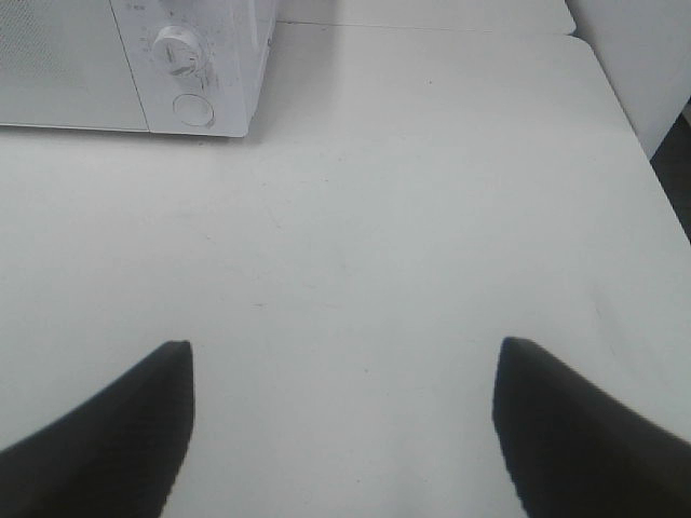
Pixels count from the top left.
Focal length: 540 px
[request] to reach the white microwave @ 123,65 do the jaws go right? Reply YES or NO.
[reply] NO
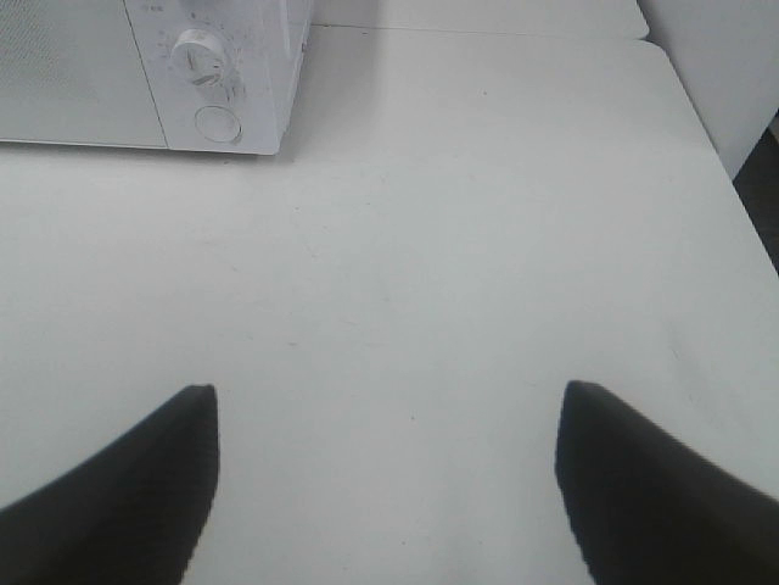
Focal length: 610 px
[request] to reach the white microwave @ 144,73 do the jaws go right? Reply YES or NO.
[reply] NO
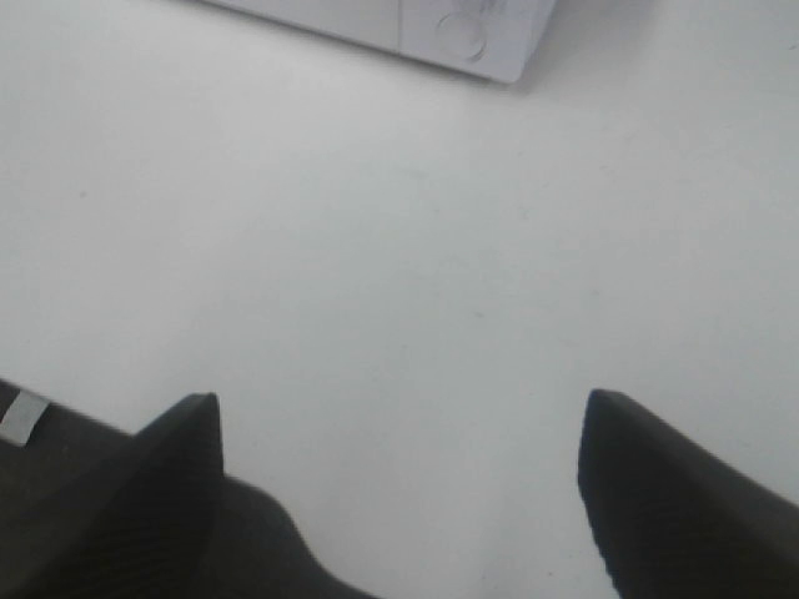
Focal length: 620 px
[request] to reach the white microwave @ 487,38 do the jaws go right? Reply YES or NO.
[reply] YES
